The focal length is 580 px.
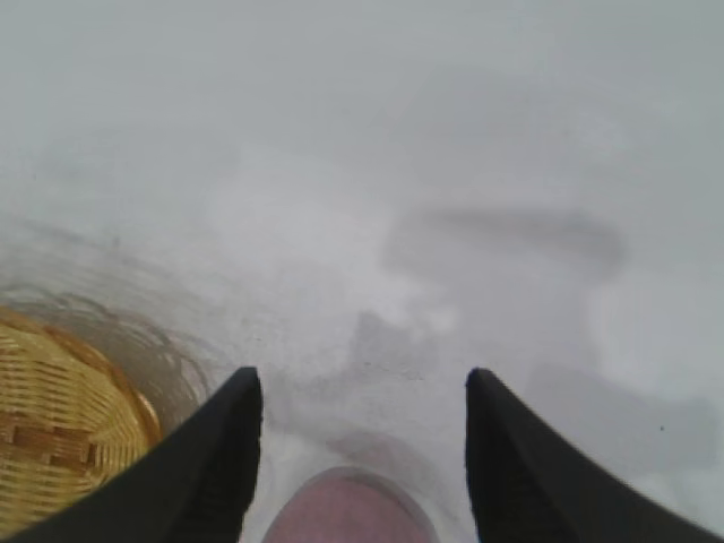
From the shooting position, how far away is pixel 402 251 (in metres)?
0.223

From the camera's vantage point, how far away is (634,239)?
206mm

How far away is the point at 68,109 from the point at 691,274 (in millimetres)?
262

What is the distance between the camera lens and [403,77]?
0.230 m

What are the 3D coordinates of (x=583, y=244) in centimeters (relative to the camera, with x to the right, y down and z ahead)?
(7.8, -0.5, 21.0)

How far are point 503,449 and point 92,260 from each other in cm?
21.3

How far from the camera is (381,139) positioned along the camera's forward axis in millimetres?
229

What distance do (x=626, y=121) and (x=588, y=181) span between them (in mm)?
25

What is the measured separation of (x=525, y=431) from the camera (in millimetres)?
94

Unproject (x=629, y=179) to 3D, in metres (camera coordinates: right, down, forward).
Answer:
(0.094, -0.029, 0.208)

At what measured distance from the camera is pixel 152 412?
0.676ft

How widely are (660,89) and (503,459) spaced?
16.8cm

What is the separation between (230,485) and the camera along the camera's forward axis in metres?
0.097

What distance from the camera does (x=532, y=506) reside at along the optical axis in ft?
0.270

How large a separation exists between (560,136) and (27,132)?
230 mm

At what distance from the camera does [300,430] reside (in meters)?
0.226

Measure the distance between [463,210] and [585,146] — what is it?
0.161 ft

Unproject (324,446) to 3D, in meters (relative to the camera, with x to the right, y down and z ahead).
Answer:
(-0.016, 0.072, 0.224)
